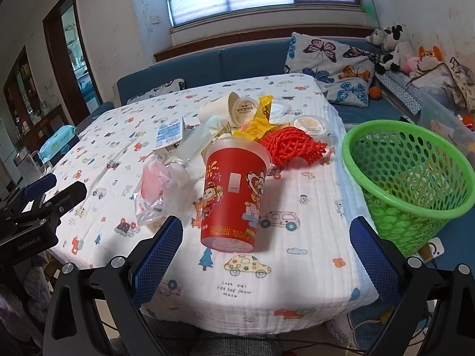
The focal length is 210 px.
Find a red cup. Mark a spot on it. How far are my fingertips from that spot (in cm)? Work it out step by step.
Where the fingertips would meet: at (267, 216), depth ~ 12.9 cm
Red cup: at (236, 163), depth ~ 22.5 cm
Forward = object depth - fingertip depth = 22.5 - 12.9 = 9.6 cm
Right of the fingertips ~ -3.3 cm
Down from the fingertips ~ -3.2 cm
Distance = sqrt(forward**2 + right**2 + down**2) = sqrt(9.6**2 + (-3.3)**2 + (-3.2)**2) = 10.6 cm
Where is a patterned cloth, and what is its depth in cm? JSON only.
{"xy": [302, 275], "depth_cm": 18.7}
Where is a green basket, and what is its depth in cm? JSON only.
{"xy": [418, 183], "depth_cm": 38.8}
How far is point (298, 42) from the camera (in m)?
1.169
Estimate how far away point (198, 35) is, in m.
1.821
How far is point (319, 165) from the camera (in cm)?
31.1
